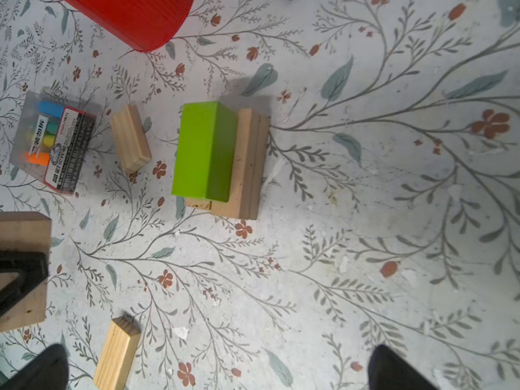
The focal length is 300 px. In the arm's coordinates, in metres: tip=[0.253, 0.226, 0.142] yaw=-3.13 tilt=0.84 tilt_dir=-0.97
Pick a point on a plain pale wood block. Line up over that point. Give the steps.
Plain pale wood block: at (235, 209)
Going straight down, the gripper lands at: (319, 303)
Offset right in the image ≈ -0.046 m
Offset up in the image ≈ 0.061 m
Image right, in the arm's axes = (cos(yaw), sin(yaw)) = (cos(-3.13), sin(-3.13)) = (-1.000, -0.012)
Image up, in the arm's axes = (-sin(yaw), cos(yaw)) = (0.012, -1.000)
Move = offset right × image right + offset up × image up = -0.046 × (-1.000, -0.012) + 0.061 × (0.012, -1.000) = (0.047, -0.060) m
New position = tip + move = (0.253, 0.226) + (0.047, -0.060) = (0.300, 0.166) m
Length of the move = √(0.047² + (-0.060)²) = 0.076 m
Lined up to begin with (within 0.02 m)? 0.076 ≥ 0.02, so no
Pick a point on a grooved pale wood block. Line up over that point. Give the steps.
Grooved pale wood block: at (121, 340)
Going straight down, the gripper lands at: (319, 303)
Offset right in the image ≈ -0.174 m
Offset up in the image ≈ -0.039 m
Image right, in the arm's axes = (cos(yaw), sin(yaw)) = (cos(-3.13), sin(-3.13)) = (-1.000, -0.012)
Image up, in the arm's axes = (-sin(yaw), cos(yaw)) = (0.012, -1.000)
Move = offset right × image right + offset up × image up = -0.174 × (-1.000, -0.012) + (-0.039) × (0.012, -1.000) = (0.174, 0.041) m
New position = tip + move = (0.253, 0.226) + (0.174, 0.041) = (0.427, 0.267) m
Length of the move = √(0.174² + 0.041²) = 0.179 m
Lined up to begin with (within 0.02 m)? 0.179 ≥ 0.02, so no
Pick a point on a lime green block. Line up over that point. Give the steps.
Lime green block: at (208, 122)
Going straight down, the gripper lands at: (319, 303)
Offset right in the image ≈ -0.048 m
Offset up in the image ≈ 0.110 m
Image right, in the arm's axes = (cos(yaw), sin(yaw)) = (cos(-3.13), sin(-3.13)) = (-1.000, -0.012)
Image up, in the arm's axes = (-sin(yaw), cos(yaw)) = (0.012, -1.000)
Move = offset right × image right + offset up × image up = -0.048 × (-1.000, -0.012) + 0.110 × (0.012, -1.000) = (0.049, -0.109) m
New position = tip + move = (0.253, 0.226) + (0.049, -0.109) = (0.302, 0.117) m
Length of the move = √(0.049² + (-0.109)²) = 0.120 m
Lined up to begin with (within 0.02 m)? 0.120 ≥ 0.02, so no
